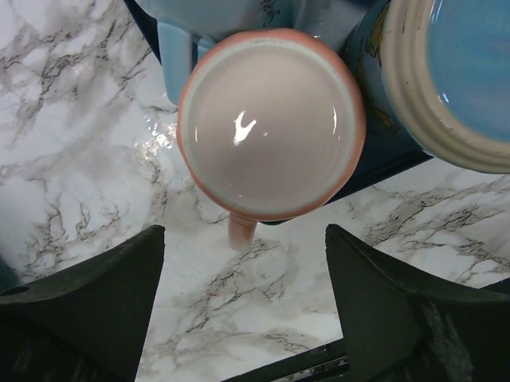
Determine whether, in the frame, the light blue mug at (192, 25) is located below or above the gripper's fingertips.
The light blue mug at (192, 25) appears above the gripper's fingertips in the frame.
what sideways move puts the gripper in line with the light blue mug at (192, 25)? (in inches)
About 0.8 in to the left, I think.
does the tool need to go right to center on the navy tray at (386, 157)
Yes.
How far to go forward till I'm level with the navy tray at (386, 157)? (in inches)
Around 2.8 in to go.
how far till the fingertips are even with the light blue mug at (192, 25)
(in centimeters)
Roughly 4.9 cm ahead of the tips.
